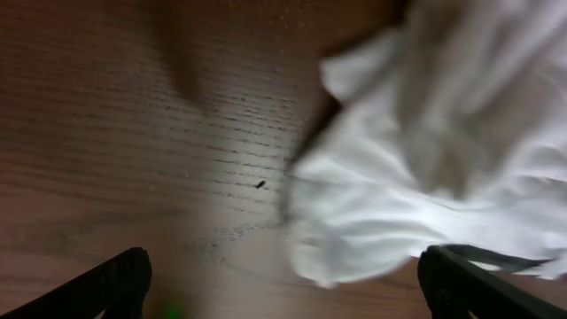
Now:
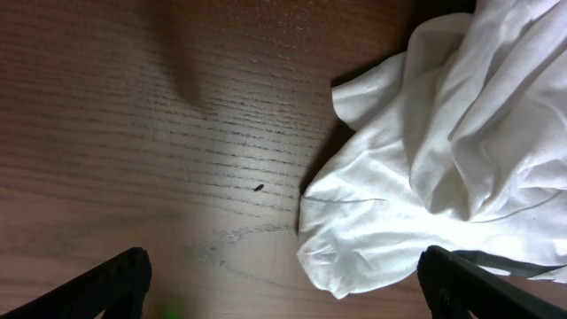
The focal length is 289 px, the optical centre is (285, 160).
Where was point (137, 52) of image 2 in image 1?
[138, 48]
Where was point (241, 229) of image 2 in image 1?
[242, 225]
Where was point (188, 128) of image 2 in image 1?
[189, 125]
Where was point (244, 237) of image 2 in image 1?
[244, 234]
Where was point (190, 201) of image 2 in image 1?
[191, 198]
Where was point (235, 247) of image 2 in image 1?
[235, 244]
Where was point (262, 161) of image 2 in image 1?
[263, 158]
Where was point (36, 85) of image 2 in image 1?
[36, 81]
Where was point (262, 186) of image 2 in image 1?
[264, 183]
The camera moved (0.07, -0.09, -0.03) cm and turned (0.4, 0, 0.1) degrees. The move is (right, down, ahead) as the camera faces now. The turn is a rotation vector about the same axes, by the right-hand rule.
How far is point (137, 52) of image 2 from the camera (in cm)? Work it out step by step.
In image 1: (138, 48)
Lens distortion: small
Corrected for the turn = (138, 48) rotated by (-0.4, 0, -0.1) degrees = (138, 51)
Disparity in x = 138 - 137 = 1 px, too small to triangulate
Depth by eye: about 12.3 cm
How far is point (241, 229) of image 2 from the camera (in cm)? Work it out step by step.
In image 1: (242, 225)
Lens distortion: small
Corrected for the turn = (242, 225) rotated by (-0.4, 0, -0.1) degrees = (242, 227)
Disparity in y = 227 - 229 = -2 px, too small to triangulate
Depth by eye: about 18.5 cm
